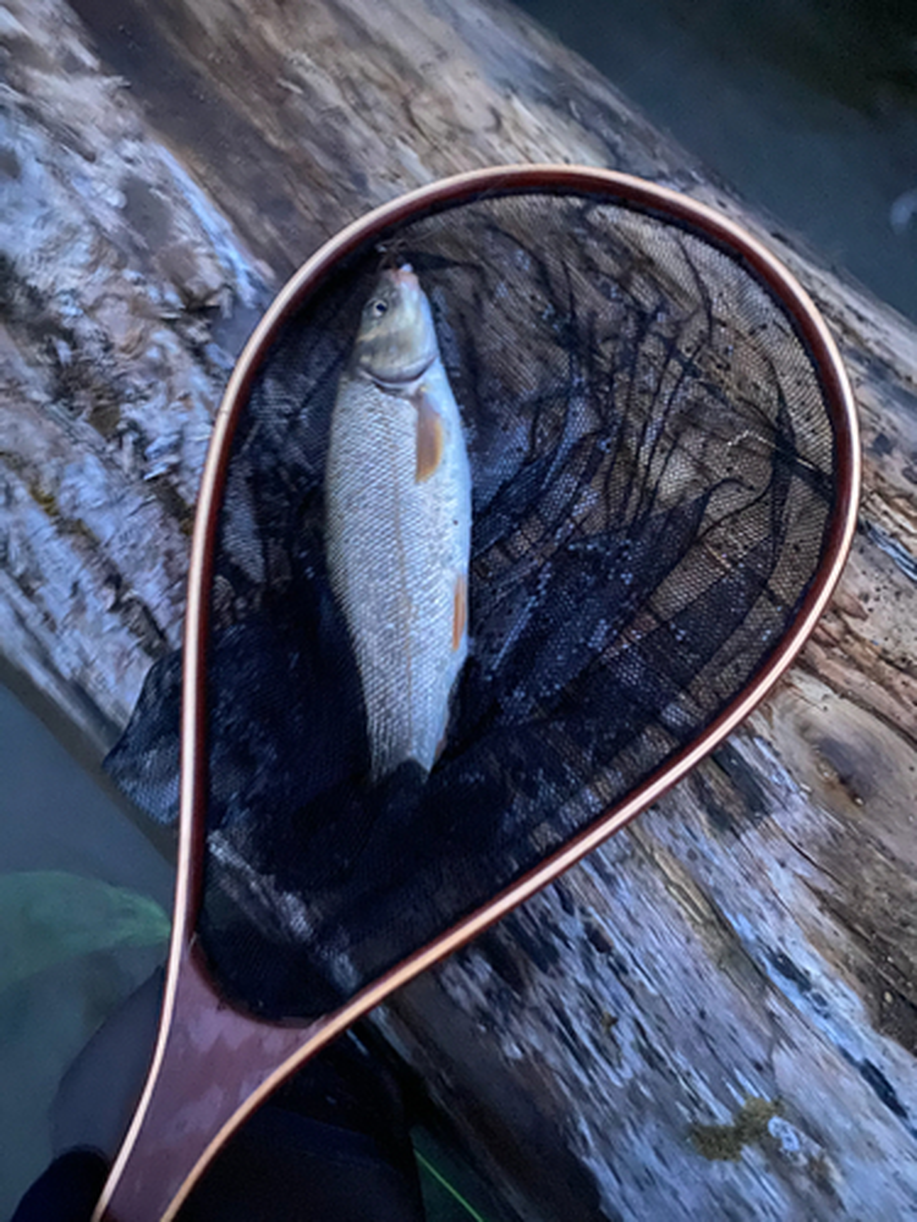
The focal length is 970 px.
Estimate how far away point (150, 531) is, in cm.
48.6
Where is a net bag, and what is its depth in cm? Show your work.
Location: (566, 573)
Opposite edges: (221, 991), (727, 243)
Span in the image = sqrt((727 - 221)**2 + (991 - 243)**2) = 903 px
Physical span ~ 41.5 cm
Depth = focal length * physical span / span in the image = 970 * 41.5 / 903 = 44.6 cm
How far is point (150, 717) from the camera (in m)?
0.425
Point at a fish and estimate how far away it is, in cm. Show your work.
Location: (399, 524)
Opposite edges: (390, 270), (409, 758)
Span in the image = sqrt((409 - 390)**2 + (758 - 270)**2) = 488 px
Physical span ~ 23.0 cm
Depth = focal length * physical span / span in the image = 970 * 23.0 / 488 = 45.7 cm
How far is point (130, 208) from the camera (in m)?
0.485
